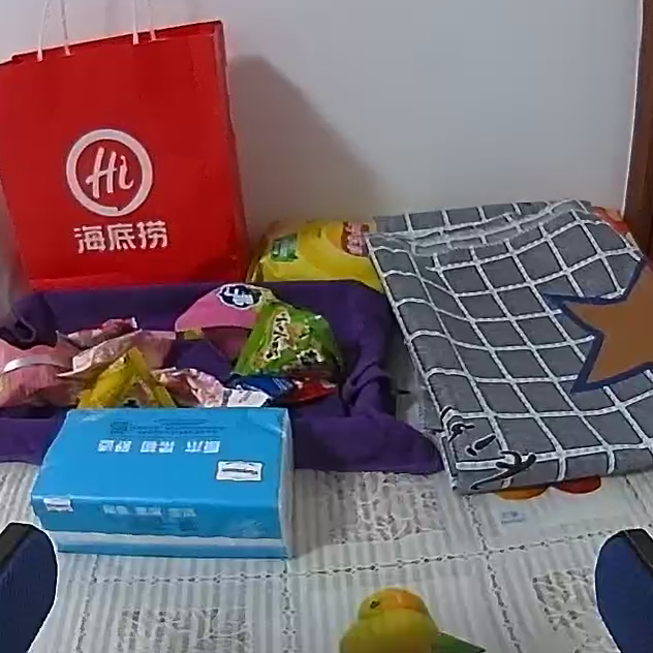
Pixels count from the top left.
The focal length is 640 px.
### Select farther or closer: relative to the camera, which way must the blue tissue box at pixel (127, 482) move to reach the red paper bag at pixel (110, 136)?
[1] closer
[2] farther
[2]

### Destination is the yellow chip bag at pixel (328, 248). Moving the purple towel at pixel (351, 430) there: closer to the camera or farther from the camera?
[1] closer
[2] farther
[2]

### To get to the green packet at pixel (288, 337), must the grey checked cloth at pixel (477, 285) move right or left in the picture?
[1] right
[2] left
[2]

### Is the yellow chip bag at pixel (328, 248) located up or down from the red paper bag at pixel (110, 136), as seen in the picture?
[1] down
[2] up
[1]

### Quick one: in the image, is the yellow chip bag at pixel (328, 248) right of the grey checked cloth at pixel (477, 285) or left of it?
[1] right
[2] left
[2]

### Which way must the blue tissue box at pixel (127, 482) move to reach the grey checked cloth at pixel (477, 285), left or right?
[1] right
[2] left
[1]

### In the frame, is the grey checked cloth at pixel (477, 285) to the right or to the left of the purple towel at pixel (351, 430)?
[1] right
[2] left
[1]

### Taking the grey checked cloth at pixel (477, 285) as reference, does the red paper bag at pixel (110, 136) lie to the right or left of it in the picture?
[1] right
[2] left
[2]

